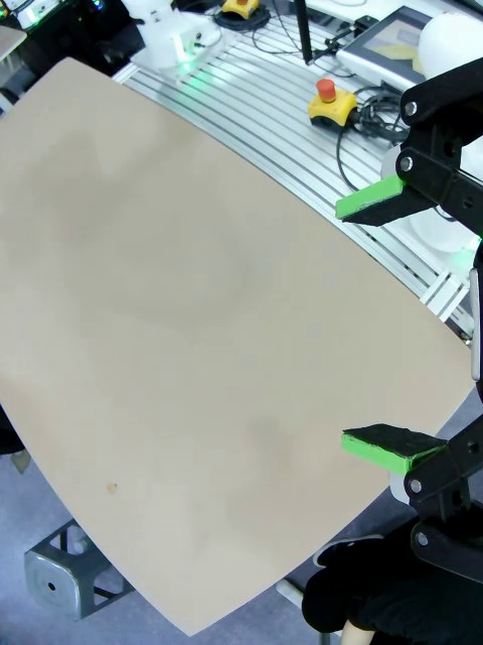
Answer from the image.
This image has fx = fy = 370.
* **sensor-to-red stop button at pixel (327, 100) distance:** 61 cm
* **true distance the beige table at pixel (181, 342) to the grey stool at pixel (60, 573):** 104 cm
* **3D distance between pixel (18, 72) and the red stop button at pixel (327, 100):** 321 cm
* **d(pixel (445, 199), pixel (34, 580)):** 150 cm
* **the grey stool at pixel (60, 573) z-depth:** 90 cm
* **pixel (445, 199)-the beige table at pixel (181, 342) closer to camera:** pixel (445, 199)
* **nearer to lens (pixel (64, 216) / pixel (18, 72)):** pixel (64, 216)
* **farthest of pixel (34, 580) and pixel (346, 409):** pixel (34, 580)
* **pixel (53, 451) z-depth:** 50 cm
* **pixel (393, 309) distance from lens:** 45 cm
